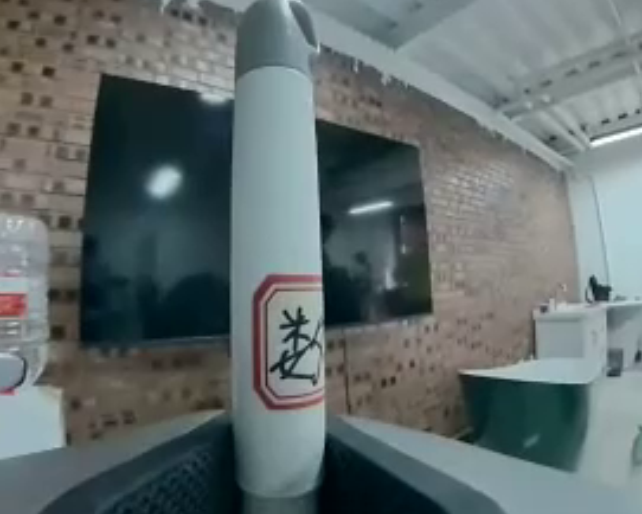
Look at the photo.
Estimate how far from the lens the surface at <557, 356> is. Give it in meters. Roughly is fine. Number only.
3.1

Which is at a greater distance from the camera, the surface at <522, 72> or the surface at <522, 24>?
surface at <522, 72>

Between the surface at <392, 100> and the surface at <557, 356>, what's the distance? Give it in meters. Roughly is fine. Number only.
2.8

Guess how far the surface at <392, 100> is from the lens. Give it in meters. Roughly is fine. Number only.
2.2

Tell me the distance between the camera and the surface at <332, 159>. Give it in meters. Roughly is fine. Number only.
1.2

